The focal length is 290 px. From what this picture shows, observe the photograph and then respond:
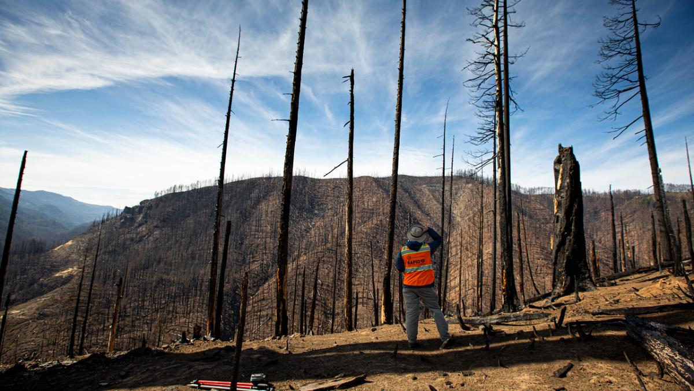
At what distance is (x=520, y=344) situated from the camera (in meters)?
4.68

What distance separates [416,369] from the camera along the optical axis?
4.38 m

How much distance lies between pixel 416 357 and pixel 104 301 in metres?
70.4

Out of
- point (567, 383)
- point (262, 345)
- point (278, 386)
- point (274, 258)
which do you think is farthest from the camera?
point (274, 258)

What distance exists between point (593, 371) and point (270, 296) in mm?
47384

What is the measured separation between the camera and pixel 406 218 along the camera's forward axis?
235 feet

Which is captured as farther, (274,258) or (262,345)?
(274,258)

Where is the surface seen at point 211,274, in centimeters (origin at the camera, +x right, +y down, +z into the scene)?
(-524, 306, 1109)

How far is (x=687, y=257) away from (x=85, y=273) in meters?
96.2

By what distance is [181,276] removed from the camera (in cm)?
6316

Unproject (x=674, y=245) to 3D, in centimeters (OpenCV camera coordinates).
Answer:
(978, 150, 856)

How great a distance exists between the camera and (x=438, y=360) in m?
4.63

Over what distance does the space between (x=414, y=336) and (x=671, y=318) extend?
428 cm

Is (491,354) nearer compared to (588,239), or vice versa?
(491,354)

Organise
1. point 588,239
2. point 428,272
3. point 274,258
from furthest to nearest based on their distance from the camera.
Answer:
1. point 588,239
2. point 274,258
3. point 428,272

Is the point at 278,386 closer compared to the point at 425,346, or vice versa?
the point at 278,386

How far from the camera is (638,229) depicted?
67.2m

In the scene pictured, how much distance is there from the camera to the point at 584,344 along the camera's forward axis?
426cm

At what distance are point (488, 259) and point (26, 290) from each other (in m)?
97.0

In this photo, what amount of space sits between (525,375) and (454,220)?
7616 cm

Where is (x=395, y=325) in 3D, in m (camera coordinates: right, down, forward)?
(1.41, 3.75, 8.27)

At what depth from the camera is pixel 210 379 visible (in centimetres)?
466

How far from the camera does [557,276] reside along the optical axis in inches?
357
